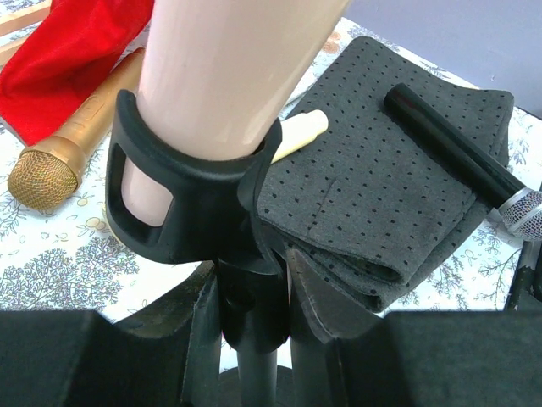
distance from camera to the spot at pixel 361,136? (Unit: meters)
0.427 m
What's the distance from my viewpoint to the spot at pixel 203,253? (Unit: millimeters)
112 mm
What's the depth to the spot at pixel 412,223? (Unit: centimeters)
34.3 cm
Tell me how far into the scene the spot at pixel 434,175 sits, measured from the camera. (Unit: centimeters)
40.7 cm
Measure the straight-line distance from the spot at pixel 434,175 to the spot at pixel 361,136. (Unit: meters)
0.093 m
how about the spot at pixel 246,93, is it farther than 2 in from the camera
yes
